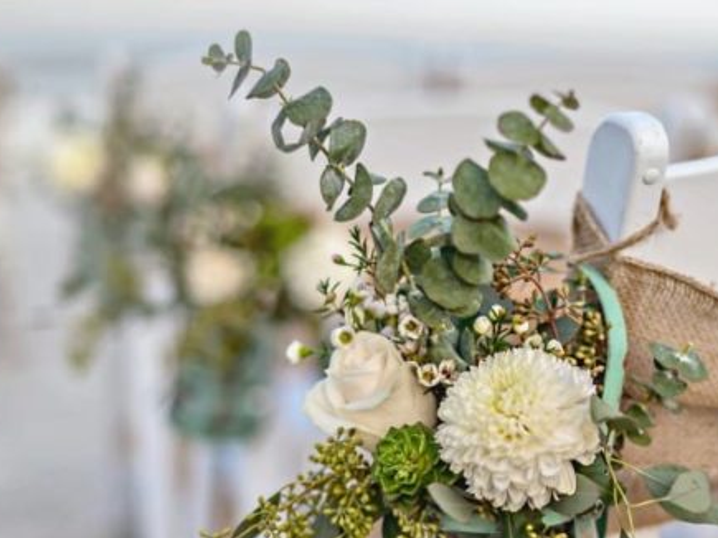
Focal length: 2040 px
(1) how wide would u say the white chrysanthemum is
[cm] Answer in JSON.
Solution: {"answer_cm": 7.7}
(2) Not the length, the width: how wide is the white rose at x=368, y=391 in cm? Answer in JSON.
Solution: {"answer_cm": 6.0}
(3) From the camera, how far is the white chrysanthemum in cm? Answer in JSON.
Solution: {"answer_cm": 96.9}
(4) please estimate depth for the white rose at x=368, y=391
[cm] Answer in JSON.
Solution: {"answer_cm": 99.7}
